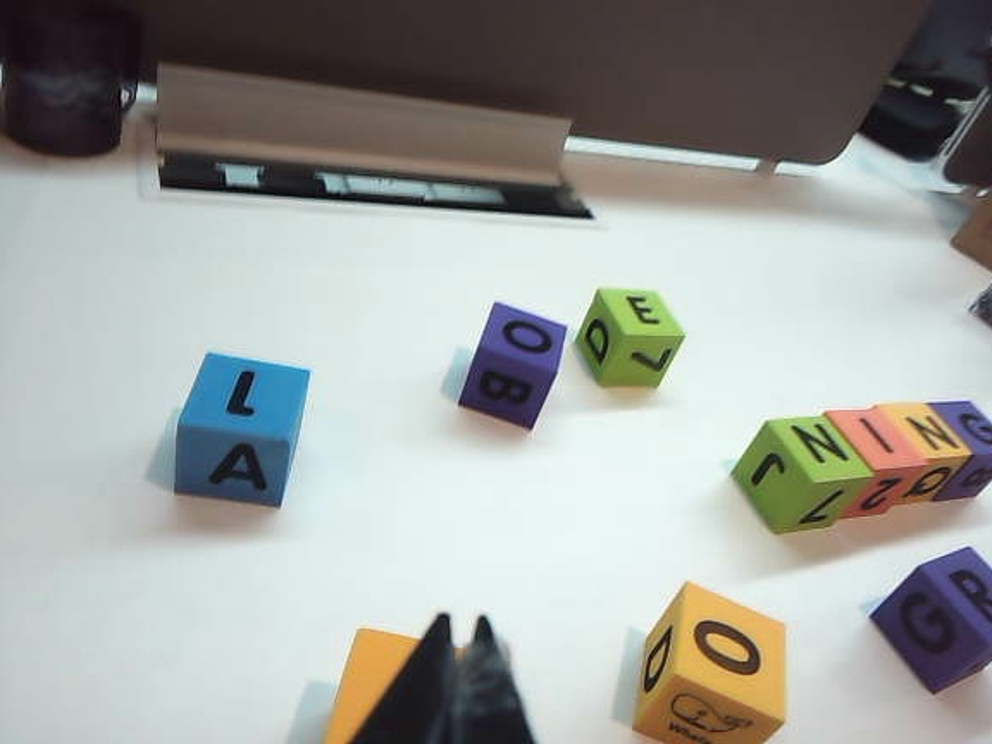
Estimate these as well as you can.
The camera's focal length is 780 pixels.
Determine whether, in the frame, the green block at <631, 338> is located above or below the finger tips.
above

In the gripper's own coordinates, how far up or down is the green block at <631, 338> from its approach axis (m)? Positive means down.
+0.178

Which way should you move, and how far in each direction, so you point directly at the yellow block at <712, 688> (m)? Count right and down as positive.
+0.081, +0.211

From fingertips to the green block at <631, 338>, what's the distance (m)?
0.437

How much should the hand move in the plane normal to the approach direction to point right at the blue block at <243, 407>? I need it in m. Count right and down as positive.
-0.132, +0.132

